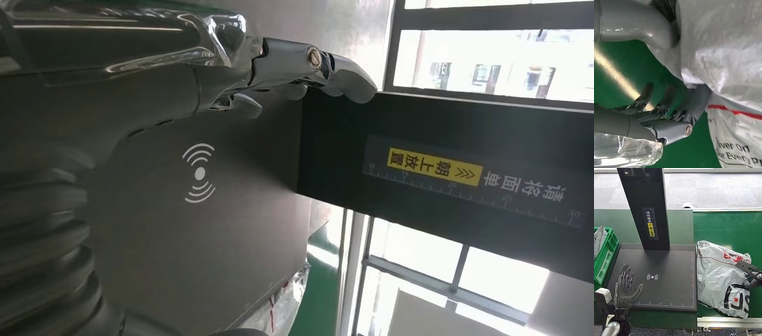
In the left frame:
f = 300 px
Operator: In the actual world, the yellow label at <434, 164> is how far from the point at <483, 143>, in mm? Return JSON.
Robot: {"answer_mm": 45}
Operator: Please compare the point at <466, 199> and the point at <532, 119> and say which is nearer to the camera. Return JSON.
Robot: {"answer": "point at <532, 119>"}
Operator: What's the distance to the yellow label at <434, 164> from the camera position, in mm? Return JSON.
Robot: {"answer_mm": 285}
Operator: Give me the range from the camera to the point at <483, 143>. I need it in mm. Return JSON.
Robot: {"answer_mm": 258}
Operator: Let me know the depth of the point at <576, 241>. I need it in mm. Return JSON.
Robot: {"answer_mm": 236}
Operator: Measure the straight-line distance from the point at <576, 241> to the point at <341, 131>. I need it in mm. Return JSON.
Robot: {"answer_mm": 220}
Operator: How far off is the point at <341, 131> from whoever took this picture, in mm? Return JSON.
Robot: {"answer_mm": 334}
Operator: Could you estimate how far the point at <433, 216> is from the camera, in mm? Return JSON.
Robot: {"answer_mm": 296}
